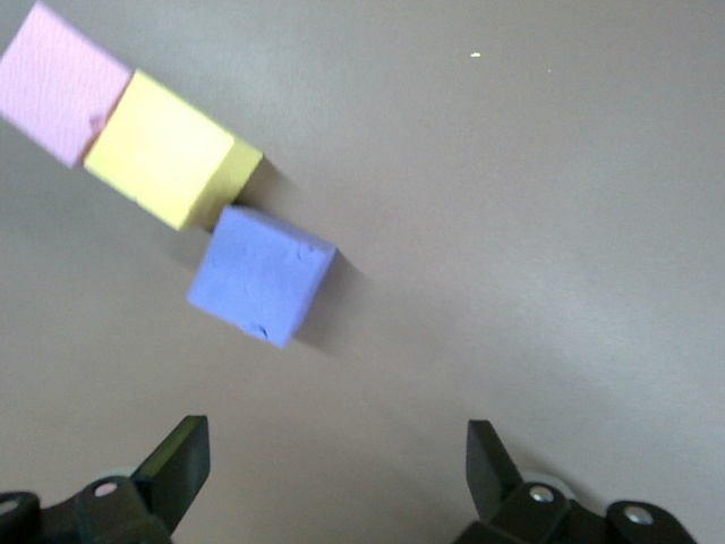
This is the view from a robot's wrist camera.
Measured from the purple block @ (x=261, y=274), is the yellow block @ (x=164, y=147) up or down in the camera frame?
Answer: Up.
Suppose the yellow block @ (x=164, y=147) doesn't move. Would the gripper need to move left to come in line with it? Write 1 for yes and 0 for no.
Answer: 1
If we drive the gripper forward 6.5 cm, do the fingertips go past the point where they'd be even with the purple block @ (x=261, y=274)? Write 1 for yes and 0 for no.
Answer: 0
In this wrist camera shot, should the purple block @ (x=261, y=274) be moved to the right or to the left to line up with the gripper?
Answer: Right.
